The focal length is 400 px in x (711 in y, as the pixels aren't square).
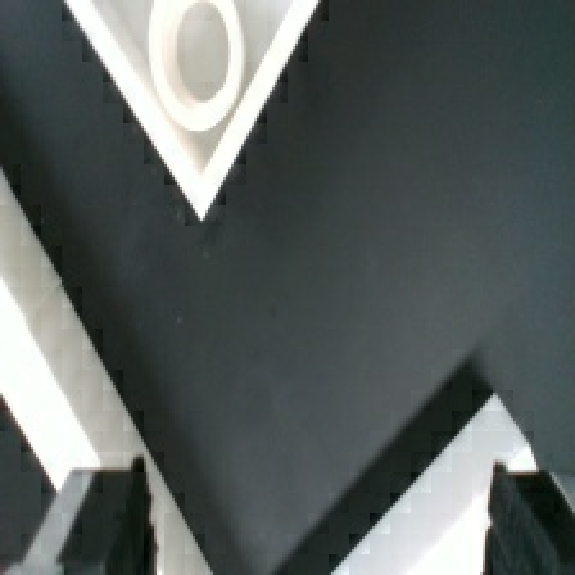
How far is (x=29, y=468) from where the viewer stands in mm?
202

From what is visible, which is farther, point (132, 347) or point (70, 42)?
point (132, 347)

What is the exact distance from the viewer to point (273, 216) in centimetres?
18.5

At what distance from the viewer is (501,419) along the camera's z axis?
0.651ft

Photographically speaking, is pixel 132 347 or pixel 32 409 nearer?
pixel 32 409

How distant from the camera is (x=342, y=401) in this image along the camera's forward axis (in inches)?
7.92

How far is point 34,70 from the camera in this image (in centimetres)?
17.2

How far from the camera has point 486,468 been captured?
0.193 metres

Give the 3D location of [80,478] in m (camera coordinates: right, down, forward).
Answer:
(-0.040, 0.021, 0.077)

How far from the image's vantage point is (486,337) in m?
0.199

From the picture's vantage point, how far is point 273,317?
19.3cm

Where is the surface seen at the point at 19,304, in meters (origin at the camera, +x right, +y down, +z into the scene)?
(-0.108, 0.005, 0.162)

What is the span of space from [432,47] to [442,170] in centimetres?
3.1

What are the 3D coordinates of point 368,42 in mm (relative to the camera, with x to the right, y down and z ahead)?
(33, -58, 175)

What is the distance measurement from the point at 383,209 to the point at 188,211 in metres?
0.089

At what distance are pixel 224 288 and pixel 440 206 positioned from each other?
0.335 ft

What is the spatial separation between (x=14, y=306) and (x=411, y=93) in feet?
0.564

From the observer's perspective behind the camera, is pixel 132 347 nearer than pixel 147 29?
No

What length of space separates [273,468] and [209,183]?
9.1 cm

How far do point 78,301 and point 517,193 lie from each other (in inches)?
8.04

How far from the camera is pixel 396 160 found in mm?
183
